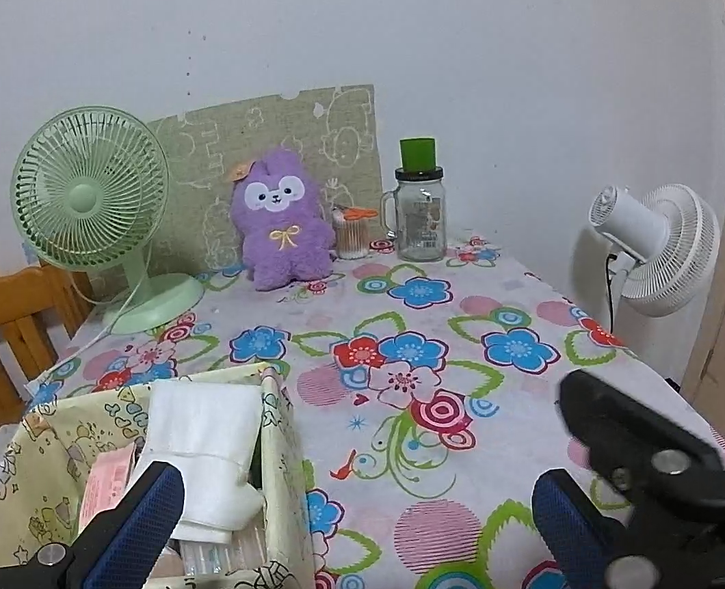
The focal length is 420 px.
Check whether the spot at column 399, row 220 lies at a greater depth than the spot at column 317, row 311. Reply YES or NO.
YES
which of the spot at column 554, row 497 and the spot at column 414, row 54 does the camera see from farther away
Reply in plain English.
The spot at column 414, row 54 is more distant.
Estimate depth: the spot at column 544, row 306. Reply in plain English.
50 cm from the camera.
